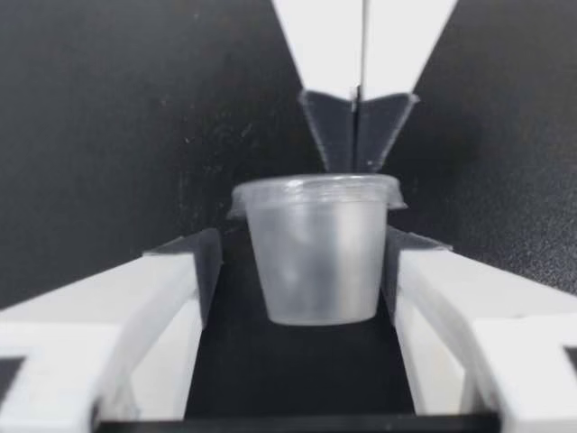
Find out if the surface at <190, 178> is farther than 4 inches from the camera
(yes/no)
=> yes
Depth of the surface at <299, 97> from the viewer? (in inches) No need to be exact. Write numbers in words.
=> seven inches
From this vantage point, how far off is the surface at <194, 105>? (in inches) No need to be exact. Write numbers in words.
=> seven inches
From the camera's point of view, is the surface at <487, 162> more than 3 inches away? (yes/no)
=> yes
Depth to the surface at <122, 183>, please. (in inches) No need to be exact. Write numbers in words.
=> seven inches
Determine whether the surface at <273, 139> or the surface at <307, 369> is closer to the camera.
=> the surface at <307, 369>
